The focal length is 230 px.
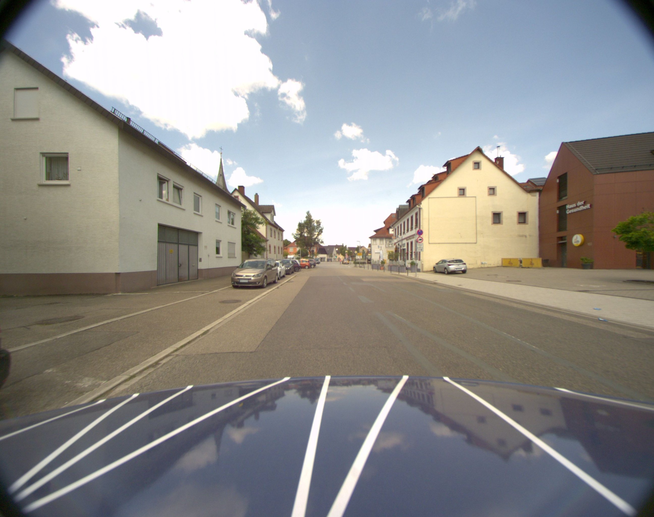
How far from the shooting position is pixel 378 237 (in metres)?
63.2

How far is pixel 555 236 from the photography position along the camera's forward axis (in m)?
22.5

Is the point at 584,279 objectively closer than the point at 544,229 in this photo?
Yes

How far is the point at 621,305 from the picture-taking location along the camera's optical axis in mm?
8530

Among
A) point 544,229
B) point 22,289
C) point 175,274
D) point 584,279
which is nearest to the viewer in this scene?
point 22,289

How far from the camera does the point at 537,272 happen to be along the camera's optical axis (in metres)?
19.7

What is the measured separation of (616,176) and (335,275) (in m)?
23.9

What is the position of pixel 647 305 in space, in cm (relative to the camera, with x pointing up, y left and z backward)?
(-160, -1163, -838)

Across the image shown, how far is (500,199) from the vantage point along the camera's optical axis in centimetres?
2538

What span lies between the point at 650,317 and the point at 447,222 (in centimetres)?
2019

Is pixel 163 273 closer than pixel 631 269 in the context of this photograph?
Yes

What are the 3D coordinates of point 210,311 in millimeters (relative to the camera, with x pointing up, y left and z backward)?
(-1628, 3841, -7453)

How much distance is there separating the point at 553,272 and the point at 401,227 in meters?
19.9

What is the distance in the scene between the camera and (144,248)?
11101 millimetres

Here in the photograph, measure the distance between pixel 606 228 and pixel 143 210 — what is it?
3133 centimetres

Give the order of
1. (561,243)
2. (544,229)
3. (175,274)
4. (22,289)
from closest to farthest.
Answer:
(22,289), (175,274), (561,243), (544,229)

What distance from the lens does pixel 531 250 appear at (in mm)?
24959

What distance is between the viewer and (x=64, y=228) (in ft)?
31.6

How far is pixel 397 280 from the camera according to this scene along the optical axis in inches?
777

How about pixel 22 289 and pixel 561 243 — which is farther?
pixel 561 243

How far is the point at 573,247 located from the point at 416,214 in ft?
46.3

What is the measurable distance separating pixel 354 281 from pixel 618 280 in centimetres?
1649

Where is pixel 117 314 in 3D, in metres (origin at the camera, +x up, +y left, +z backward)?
(-1.59, 6.32, -6.87)
